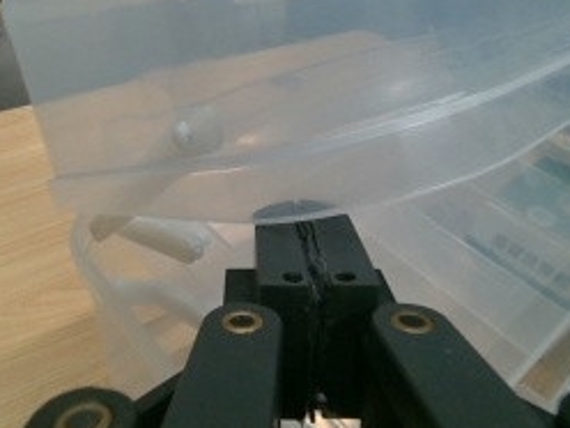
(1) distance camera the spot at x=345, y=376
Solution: 3in.
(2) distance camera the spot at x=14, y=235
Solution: 13in.
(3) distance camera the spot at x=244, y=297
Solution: 3in.
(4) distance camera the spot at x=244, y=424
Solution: 2in.
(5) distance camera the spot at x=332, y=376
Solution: 3in.
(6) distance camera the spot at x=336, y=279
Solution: 3in.
